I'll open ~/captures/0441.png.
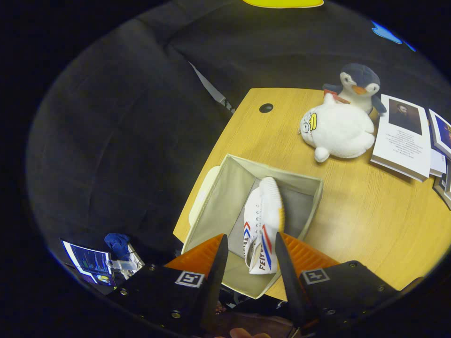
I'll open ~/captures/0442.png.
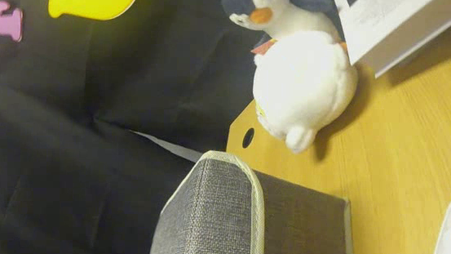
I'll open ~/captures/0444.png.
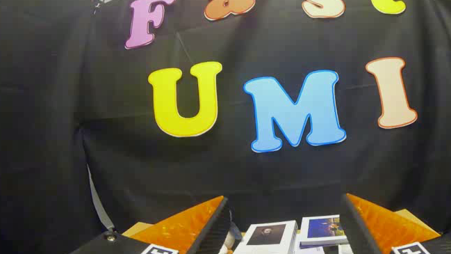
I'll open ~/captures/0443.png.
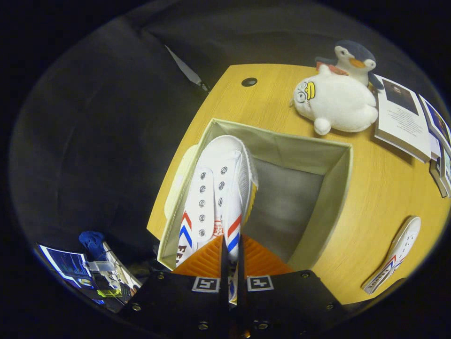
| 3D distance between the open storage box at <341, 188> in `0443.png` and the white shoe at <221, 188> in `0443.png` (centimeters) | 12.9 |
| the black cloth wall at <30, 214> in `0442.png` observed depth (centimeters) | 79.9 |
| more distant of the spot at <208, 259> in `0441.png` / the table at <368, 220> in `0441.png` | table at <368, 220> in `0441.png` |
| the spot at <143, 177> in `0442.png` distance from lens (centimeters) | 103.8 |
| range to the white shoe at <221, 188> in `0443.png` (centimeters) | 14.3 |
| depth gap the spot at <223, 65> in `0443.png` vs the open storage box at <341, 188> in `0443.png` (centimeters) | 48.0 |
